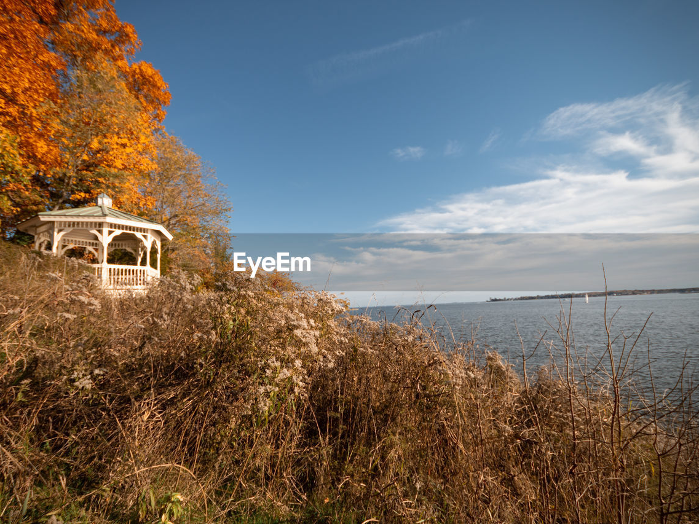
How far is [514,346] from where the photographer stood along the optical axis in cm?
1267

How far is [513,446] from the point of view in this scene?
9.86 feet

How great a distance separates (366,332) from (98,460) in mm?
2896

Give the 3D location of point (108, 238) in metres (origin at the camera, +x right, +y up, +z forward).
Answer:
(-10.18, 0.99, 13.34)

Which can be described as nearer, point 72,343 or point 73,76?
point 72,343

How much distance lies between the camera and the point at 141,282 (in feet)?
42.4

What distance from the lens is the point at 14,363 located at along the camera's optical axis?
2.65 metres

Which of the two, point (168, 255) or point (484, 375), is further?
point (168, 255)

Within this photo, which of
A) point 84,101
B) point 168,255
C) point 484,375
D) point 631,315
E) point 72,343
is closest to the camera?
point 72,343

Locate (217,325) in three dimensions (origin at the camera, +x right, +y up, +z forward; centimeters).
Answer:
(-126, -61, 307)

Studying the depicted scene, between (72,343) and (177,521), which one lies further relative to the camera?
(72,343)

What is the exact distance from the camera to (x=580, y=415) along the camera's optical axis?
452 cm

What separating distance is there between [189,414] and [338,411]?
144 centimetres

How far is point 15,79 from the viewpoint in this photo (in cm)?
1183

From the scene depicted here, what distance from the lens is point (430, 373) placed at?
3.30 m

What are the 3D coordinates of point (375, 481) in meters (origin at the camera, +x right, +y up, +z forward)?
(0.20, -1.73, 2.60)

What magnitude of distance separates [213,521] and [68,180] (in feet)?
66.2

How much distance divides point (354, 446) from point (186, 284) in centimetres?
311

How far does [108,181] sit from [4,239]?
494 cm

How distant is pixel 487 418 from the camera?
3.04 meters

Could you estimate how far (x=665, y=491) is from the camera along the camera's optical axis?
370 centimetres

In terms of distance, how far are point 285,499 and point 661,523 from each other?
8.02ft

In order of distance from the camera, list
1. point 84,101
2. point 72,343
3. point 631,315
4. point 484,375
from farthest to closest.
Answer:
point 631,315
point 84,101
point 484,375
point 72,343
